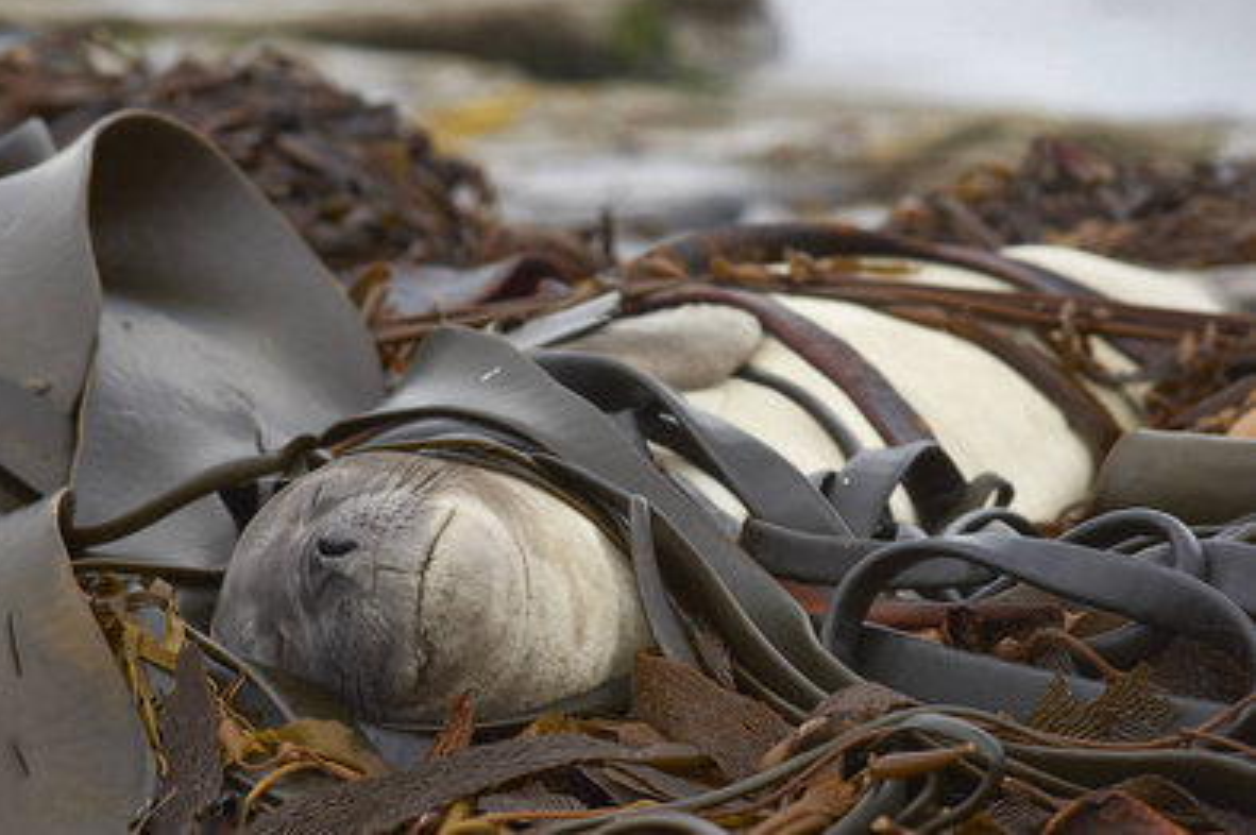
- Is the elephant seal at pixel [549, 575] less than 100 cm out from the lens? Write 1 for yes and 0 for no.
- 0
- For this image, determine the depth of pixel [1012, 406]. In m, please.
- 3.300 m
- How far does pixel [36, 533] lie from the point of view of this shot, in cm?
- 252.5 cm
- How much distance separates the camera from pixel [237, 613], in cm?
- 255.8 cm
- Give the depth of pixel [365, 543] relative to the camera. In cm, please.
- 247.0 cm
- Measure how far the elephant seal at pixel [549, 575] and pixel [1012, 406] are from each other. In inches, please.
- 39.9 in
